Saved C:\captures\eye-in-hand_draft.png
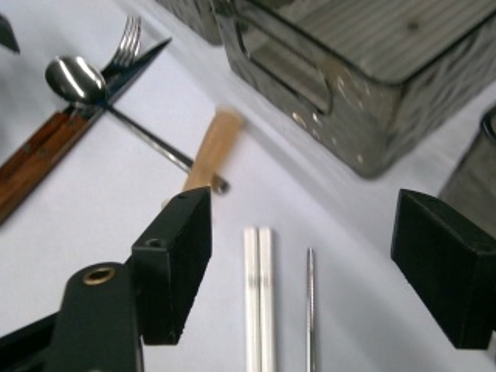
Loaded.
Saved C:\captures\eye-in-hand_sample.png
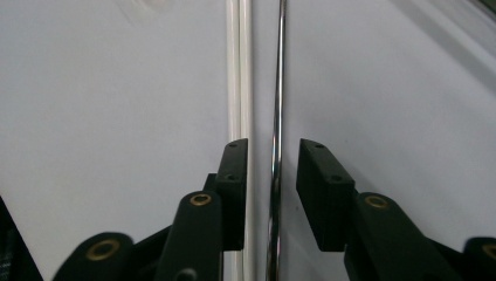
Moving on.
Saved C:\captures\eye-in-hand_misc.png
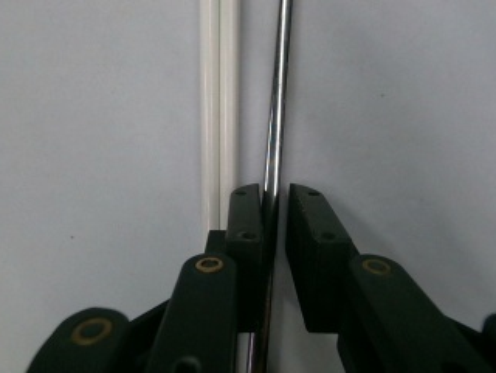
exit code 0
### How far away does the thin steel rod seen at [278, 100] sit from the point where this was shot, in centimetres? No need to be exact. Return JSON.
{"result_cm": 11}

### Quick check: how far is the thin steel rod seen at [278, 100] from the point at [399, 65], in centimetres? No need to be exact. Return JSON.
{"result_cm": 4}

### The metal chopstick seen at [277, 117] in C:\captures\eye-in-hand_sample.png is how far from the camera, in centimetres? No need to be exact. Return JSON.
{"result_cm": 13}

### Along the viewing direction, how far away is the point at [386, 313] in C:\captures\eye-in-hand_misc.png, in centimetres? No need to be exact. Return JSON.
{"result_cm": 5}

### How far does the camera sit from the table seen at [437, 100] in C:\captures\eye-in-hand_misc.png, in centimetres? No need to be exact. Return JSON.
{"result_cm": 11}

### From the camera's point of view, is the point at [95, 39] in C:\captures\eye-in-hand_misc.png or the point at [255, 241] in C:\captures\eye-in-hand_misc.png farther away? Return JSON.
{"result": "point at [95, 39] in C:\\captures\\eye-in-hand_misc.png"}

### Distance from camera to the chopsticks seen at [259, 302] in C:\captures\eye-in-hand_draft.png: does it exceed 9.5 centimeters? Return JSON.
{"result": true}

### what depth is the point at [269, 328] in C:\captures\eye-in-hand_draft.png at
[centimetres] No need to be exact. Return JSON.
{"result_cm": 16}

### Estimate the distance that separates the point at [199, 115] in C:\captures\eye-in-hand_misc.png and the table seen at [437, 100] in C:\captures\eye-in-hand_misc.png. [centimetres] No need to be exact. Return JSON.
{"result_cm": 7}

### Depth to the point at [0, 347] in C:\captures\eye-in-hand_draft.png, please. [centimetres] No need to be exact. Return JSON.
{"result_cm": 6}

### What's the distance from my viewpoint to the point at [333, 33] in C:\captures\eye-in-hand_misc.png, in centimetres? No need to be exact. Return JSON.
{"result_cm": 11}

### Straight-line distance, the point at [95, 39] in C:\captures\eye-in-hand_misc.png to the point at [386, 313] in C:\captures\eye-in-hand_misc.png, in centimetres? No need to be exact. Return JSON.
{"result_cm": 11}

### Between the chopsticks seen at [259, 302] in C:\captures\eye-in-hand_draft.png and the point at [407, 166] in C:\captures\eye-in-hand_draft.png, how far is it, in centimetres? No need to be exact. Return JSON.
{"result_cm": 12}

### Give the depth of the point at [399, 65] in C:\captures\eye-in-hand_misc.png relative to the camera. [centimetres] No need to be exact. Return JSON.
{"result_cm": 11}

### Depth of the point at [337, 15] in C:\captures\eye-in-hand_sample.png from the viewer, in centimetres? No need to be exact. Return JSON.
{"result_cm": 14}

